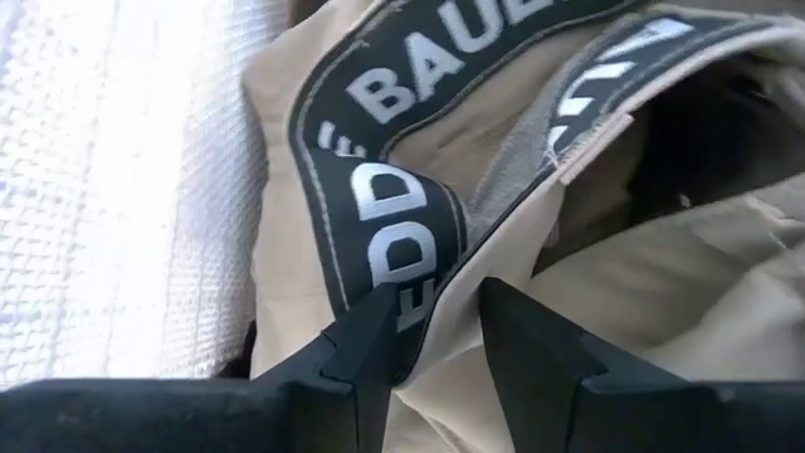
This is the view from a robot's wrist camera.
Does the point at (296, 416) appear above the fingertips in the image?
No.
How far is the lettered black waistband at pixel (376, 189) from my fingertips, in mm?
Around 37 millimetres, I'd say.
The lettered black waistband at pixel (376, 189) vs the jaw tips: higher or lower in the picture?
In the picture, the lettered black waistband at pixel (376, 189) appears higher than the jaw tips.
